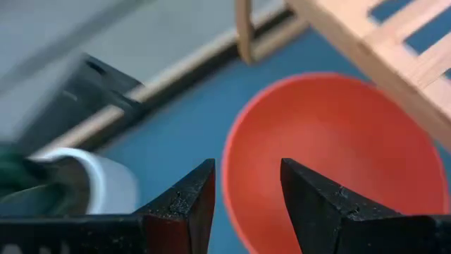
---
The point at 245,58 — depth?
0.320m.
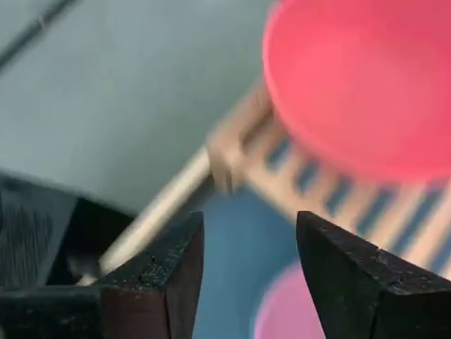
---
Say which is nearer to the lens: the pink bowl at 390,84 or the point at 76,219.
The pink bowl at 390,84.
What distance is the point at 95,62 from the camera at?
1.417m.
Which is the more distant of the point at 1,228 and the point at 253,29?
The point at 253,29.
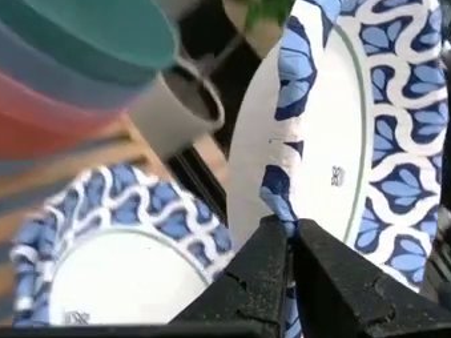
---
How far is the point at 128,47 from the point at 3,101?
0.104m.
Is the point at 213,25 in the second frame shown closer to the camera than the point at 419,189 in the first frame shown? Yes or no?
No.
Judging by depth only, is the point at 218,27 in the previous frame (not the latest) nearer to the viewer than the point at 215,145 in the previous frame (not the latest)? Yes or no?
No.
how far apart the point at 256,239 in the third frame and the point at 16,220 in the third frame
0.236m.
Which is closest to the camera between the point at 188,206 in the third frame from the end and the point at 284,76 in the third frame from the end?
The point at 188,206 in the third frame from the end.
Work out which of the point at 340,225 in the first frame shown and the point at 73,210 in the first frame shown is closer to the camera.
The point at 340,225 in the first frame shown.
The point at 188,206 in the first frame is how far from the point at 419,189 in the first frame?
0.190m.
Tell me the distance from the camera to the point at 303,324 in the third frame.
0.090m.
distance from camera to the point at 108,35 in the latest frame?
0.301m.
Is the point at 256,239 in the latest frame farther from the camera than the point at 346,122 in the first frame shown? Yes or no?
No.
